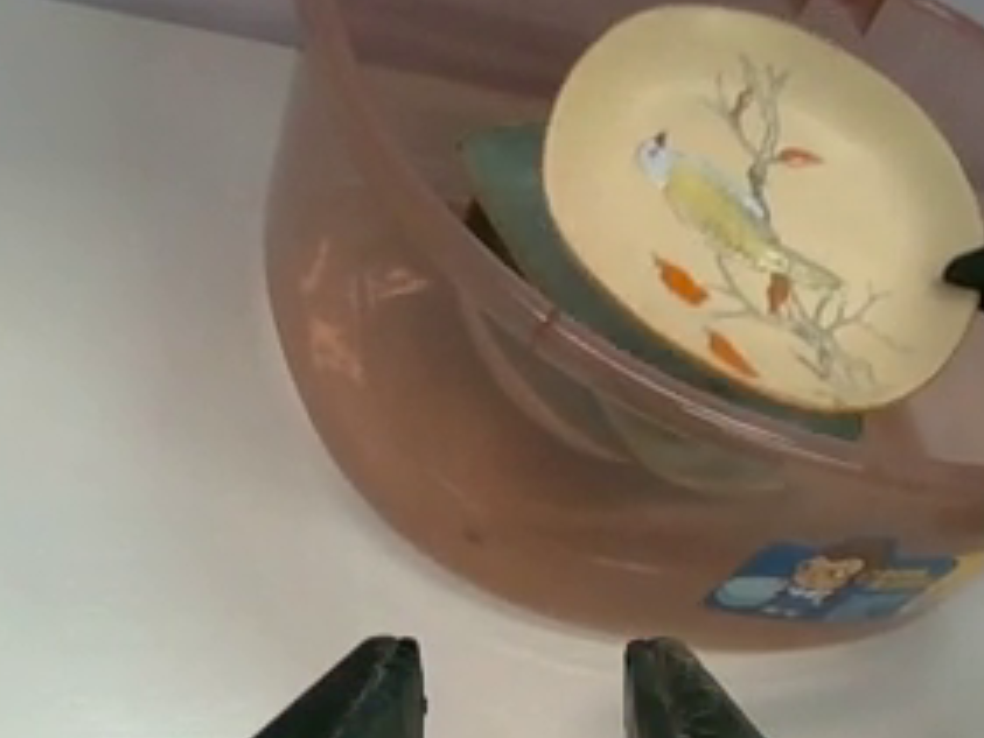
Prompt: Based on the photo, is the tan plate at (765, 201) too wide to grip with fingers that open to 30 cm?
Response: No.

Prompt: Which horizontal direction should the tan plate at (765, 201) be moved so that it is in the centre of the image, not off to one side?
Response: Left.

